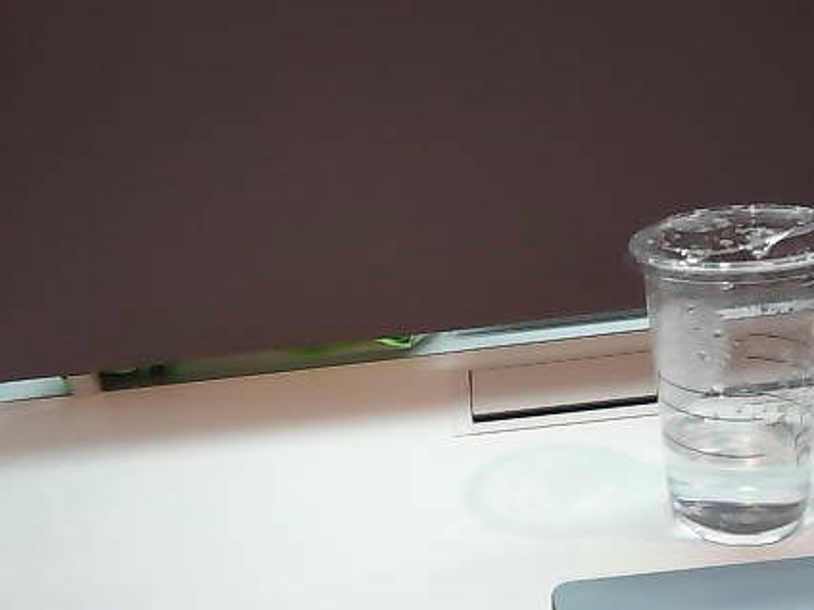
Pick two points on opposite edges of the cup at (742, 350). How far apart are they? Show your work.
True size ≈ 16.0 cm
Opposite edges: (742, 206), (742, 543)
Size in the image = 543 - 206 = 337 px
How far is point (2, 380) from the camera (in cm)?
71.5
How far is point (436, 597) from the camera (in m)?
0.41
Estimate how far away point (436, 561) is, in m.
0.44
